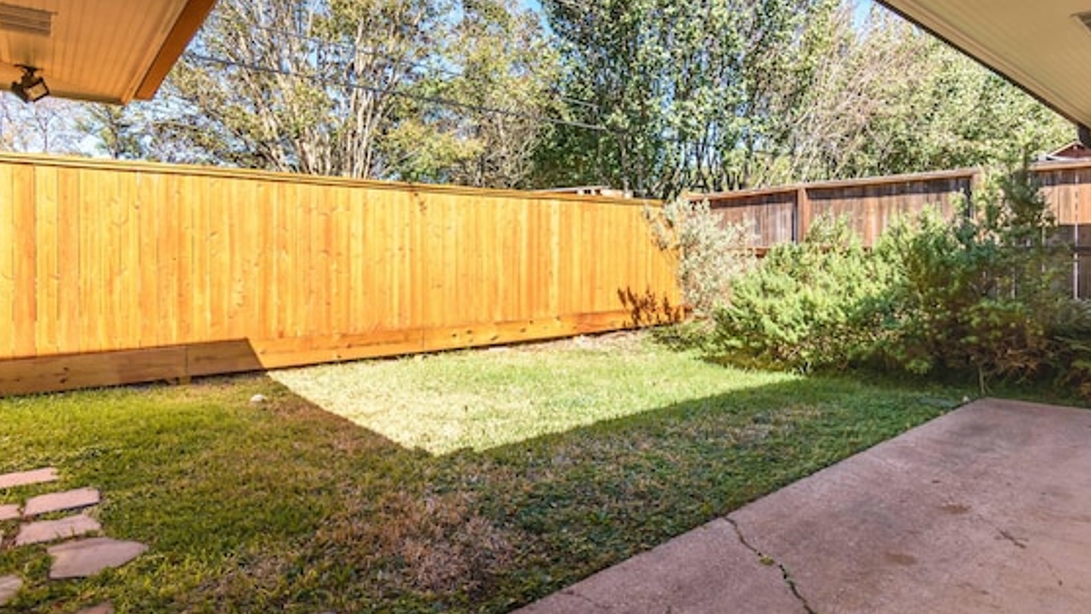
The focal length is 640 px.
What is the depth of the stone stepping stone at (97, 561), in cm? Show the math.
Endpoints: (50, 562), (146, 549)
Physical span ≈ 31.8 cm
Span in pixels = sqrt((146 - 50)^2 + (562 - 549)^2) = 97 px
Distance from the camera = focal length * physical span / span in pixels = 640 * 31.8 / 97 = 209.8 cm
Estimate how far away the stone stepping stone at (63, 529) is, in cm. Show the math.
Endpoints: (15, 539), (100, 524)
Physical span ≈ 31.5 cm
Span in pixels = sqrt((100 - 15)^2 + (539 - 524)^2) = 86 px
Distance from the camera = focal length * physical span / span in pixels = 640 * 31.5 / 86 = 234.4 cm
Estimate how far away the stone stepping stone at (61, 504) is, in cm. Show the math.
Endpoints: (23, 508), (100, 494)
Physical span ≈ 31.5 cm
Span in pixels = sqrt((100 - 23)^2 + (508 - 494)^2) = 78 px
Distance from the camera = focal length * physical span / span in pixels = 640 * 31.5 / 78 = 258.5 cm
